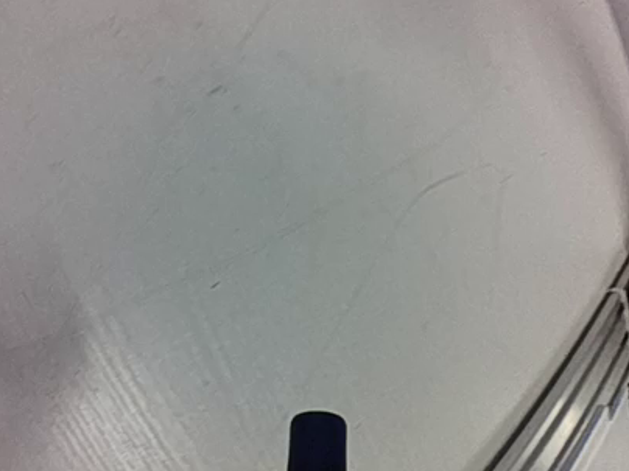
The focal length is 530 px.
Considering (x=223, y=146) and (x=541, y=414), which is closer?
(x=223, y=146)

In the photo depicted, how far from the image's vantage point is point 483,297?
294mm

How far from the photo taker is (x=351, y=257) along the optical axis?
23.2cm

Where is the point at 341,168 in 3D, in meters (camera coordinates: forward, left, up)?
(0.234, -0.012, 0.030)

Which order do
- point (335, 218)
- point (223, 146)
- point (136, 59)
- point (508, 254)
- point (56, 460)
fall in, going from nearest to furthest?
point (56, 460) < point (136, 59) < point (223, 146) < point (335, 218) < point (508, 254)

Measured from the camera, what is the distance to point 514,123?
0.337 meters

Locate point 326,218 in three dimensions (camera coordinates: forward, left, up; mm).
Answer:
(226, -5, 7)

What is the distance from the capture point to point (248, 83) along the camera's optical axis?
8.17 inches

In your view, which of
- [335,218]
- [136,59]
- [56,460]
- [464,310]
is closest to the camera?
[56,460]

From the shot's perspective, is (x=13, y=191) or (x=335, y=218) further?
(x=335, y=218)

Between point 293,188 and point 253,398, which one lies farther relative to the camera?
point 293,188

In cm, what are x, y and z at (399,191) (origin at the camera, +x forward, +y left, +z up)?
(25.6, -4.1, 2.1)

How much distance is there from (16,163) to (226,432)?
0.120 m

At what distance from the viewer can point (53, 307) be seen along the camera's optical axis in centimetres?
15.4

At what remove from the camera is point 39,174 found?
154 millimetres

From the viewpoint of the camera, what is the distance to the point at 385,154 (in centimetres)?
25.3

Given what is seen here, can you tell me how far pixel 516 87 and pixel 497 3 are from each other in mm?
66

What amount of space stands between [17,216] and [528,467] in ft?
1.036

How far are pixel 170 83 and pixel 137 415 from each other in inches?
4.70

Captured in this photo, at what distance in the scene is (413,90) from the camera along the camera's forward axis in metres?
0.271

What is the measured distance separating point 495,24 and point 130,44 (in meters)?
0.267

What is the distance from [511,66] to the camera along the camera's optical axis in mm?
345

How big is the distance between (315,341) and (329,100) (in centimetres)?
10.6
